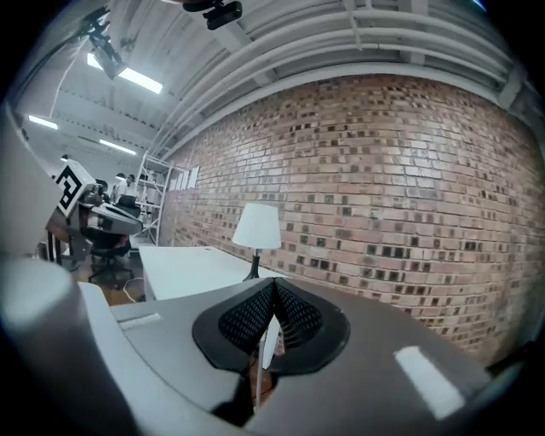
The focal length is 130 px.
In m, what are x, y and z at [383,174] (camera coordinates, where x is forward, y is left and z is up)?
(0.549, -0.584, 0.214)

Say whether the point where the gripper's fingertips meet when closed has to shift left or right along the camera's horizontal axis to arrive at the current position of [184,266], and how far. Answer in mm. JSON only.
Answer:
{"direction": "left", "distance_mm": 472}

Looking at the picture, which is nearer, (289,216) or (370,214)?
(370,214)

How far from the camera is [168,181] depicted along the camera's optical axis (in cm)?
220.6

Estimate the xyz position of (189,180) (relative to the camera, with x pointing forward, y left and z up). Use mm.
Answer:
(1605, 1211, 496)

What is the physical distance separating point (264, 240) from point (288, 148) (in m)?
0.704

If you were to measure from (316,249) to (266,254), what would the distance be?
1.067 feet

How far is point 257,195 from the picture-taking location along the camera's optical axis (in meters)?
0.937

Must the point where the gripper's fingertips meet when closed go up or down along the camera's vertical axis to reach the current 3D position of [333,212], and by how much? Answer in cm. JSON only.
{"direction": "up", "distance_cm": 6.6}

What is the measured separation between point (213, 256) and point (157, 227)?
2.295 metres

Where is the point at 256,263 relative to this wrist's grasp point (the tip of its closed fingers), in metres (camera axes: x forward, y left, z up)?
(0.454, 0.074, -0.169)

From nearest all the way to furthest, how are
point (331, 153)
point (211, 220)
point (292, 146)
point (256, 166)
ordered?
1. point (331, 153)
2. point (292, 146)
3. point (256, 166)
4. point (211, 220)

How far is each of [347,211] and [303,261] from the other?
371mm

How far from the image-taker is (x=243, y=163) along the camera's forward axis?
1.073m

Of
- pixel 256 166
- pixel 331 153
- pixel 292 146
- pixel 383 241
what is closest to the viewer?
pixel 383 241

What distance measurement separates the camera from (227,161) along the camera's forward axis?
47.07 inches

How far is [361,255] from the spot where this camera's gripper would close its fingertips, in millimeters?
655

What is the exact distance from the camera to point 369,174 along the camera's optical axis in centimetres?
58.9

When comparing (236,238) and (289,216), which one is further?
(289,216)

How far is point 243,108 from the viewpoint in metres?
1.271

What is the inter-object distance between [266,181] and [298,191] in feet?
0.845

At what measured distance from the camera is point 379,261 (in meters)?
0.512

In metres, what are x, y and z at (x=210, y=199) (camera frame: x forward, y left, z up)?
(1.236, 0.654, 0.156)

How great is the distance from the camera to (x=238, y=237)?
0.519 meters

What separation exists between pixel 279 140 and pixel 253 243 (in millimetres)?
825

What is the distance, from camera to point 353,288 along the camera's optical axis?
0.548m

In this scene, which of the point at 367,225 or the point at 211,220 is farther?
the point at 211,220
